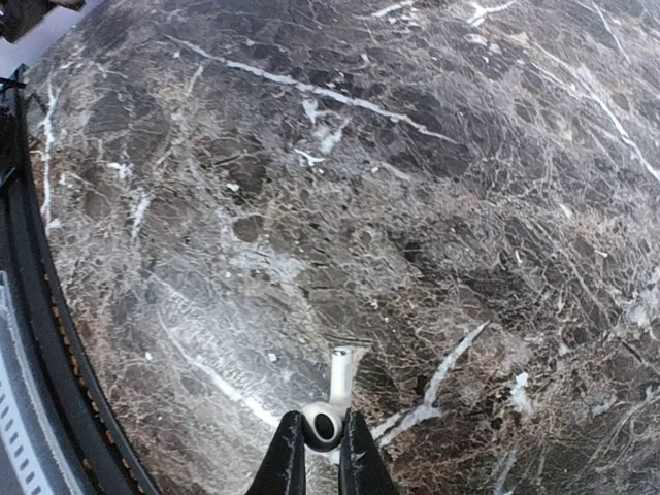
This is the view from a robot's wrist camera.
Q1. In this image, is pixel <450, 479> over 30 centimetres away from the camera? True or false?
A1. False.

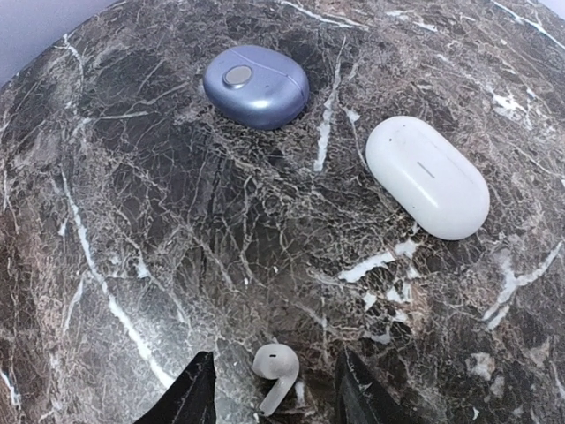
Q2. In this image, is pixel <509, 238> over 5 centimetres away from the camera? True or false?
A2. True.

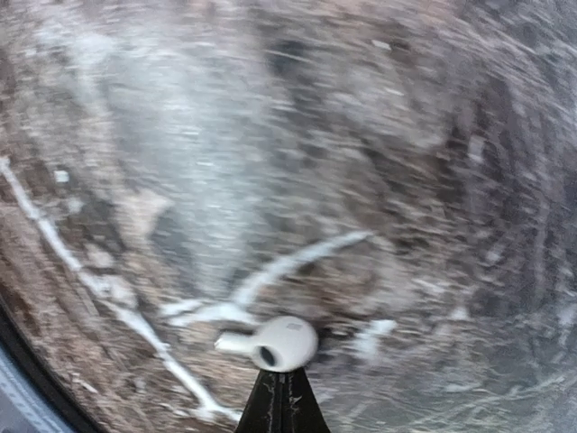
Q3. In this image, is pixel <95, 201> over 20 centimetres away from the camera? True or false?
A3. False.

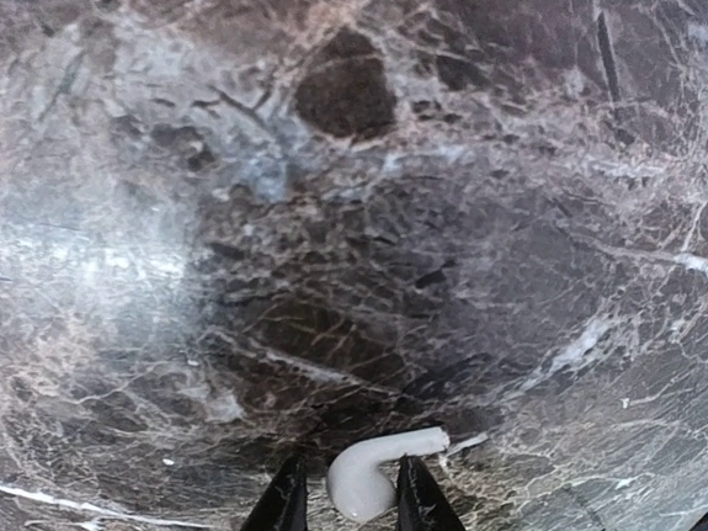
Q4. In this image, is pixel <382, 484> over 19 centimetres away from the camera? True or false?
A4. False.

